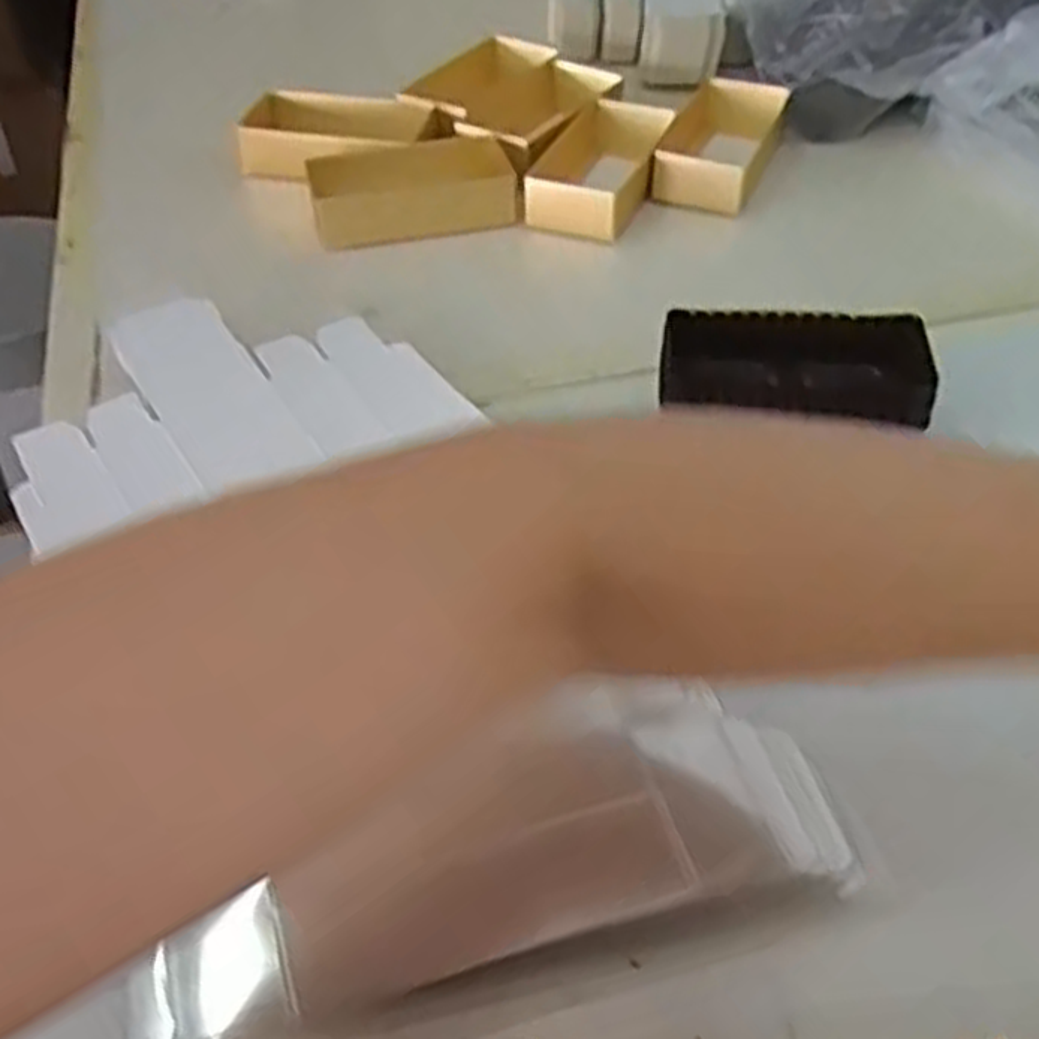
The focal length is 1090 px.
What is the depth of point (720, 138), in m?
0.661
